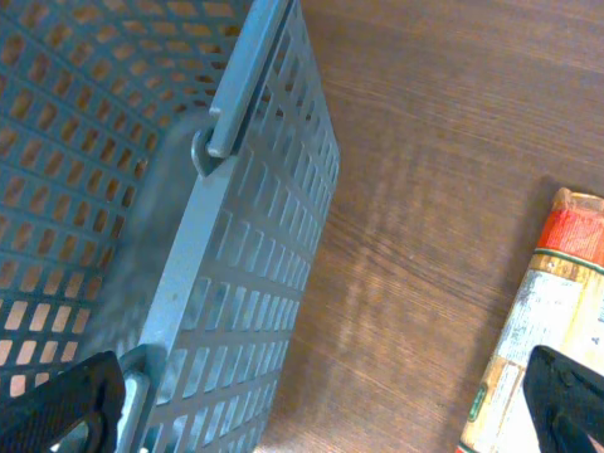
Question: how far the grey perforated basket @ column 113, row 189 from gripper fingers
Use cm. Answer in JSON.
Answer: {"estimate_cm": 43.0}

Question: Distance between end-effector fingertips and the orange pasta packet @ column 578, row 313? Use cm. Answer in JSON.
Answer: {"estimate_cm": 31.3}

